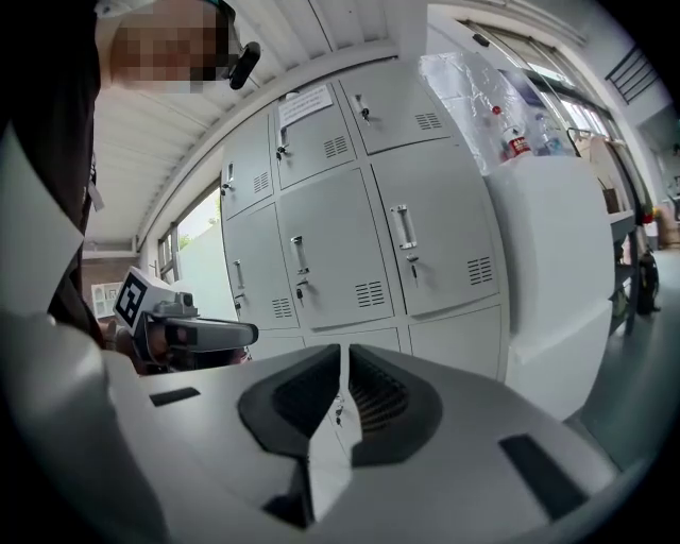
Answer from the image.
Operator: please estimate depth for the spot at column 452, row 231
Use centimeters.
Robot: About 34.5 centimeters from the camera.
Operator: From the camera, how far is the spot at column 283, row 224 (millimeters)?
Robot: Estimated at 484 millimeters.
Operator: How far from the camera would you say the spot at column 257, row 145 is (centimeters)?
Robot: Roughly 51.7 centimeters.
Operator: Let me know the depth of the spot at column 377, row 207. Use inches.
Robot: Estimated at 15.8 inches.
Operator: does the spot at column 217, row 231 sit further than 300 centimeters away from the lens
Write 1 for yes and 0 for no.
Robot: 0
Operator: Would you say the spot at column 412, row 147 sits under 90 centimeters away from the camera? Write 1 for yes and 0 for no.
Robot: 1
